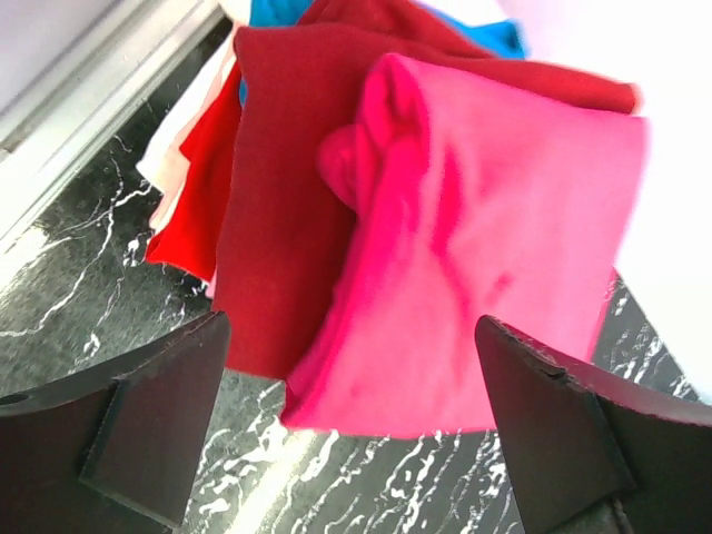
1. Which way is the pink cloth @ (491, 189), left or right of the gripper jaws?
right
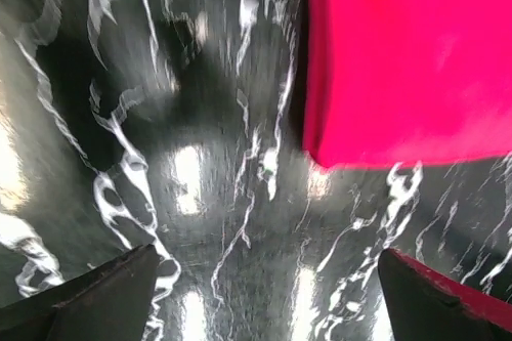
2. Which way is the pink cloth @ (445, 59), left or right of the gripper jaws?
right
